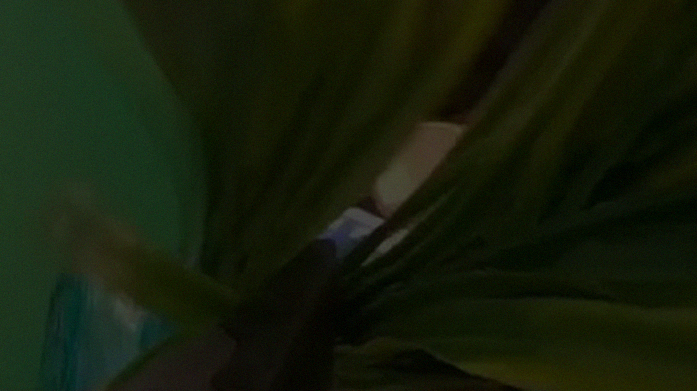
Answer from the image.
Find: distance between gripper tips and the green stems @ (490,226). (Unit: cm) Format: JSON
{"value_cm": 1.8}

